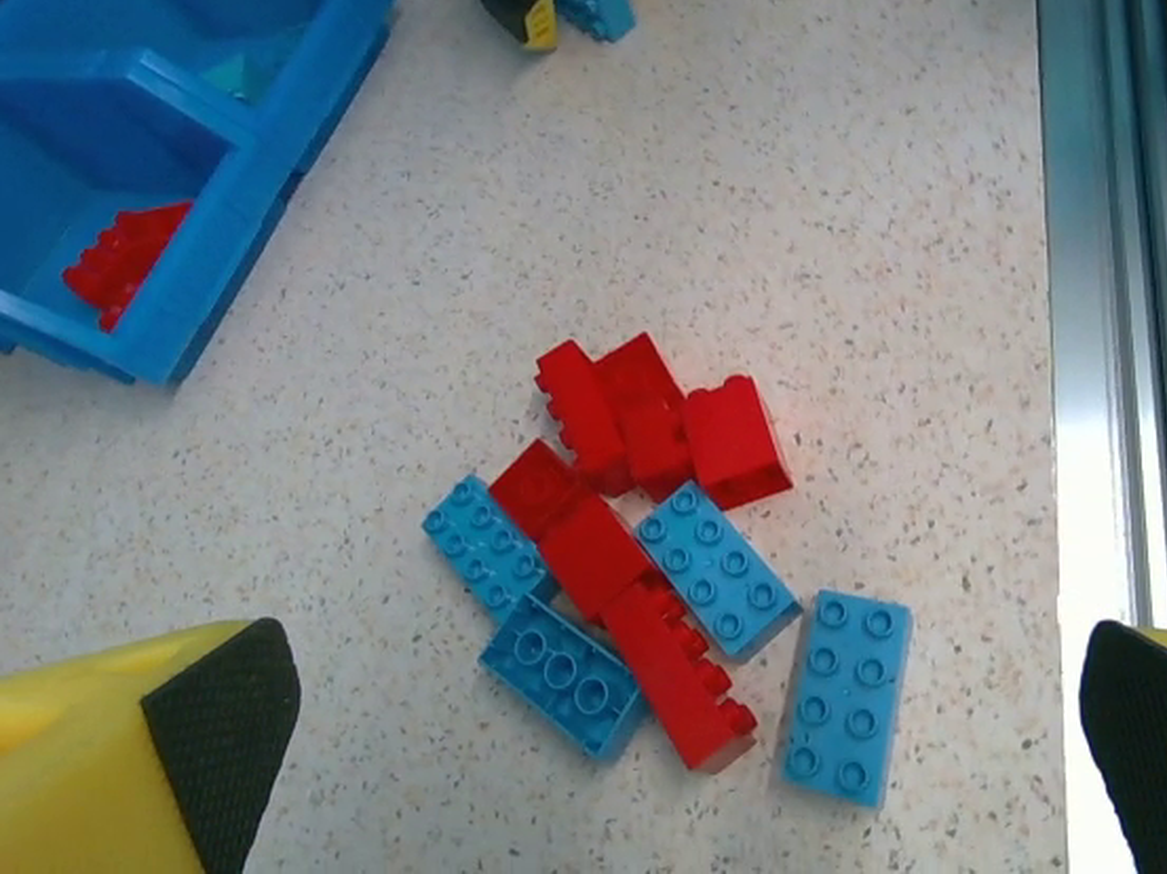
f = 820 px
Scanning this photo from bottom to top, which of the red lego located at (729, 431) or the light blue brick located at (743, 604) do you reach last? the red lego
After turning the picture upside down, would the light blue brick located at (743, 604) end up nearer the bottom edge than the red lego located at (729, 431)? no
